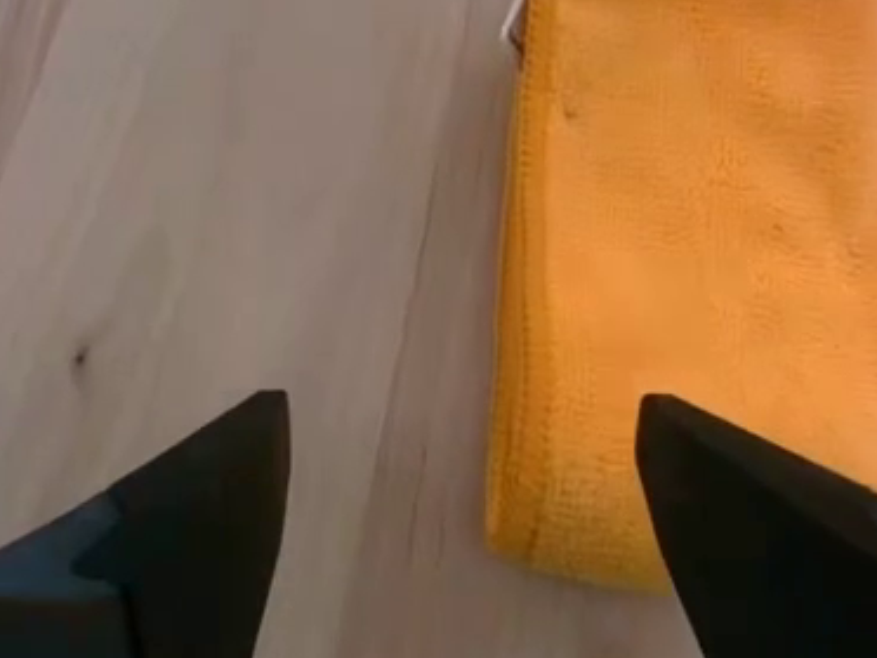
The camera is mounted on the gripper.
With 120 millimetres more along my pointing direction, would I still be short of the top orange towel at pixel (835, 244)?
no
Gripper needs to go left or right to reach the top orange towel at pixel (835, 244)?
right
